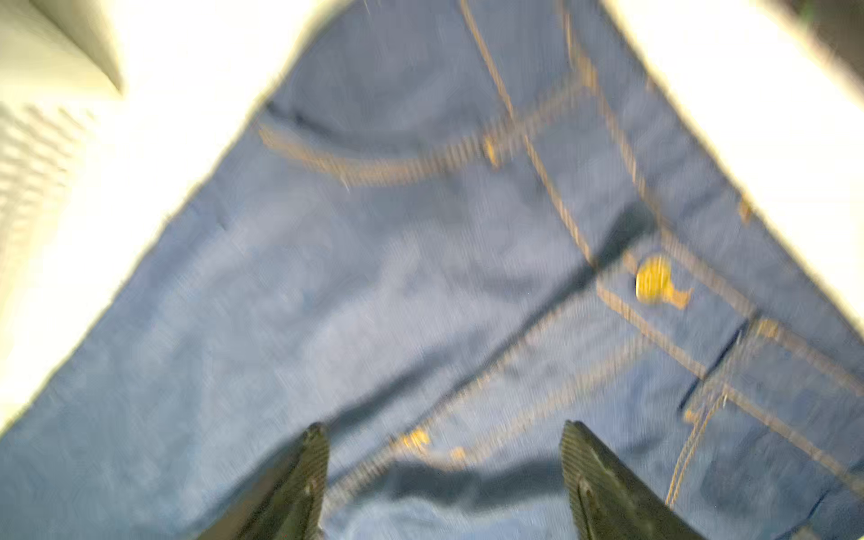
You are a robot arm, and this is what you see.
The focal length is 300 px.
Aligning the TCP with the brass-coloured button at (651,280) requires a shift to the right.
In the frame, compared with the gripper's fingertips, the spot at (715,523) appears lower.
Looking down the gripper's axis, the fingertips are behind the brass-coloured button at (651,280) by 8.7 centimetres.
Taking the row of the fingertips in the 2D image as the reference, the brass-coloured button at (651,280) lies above it.
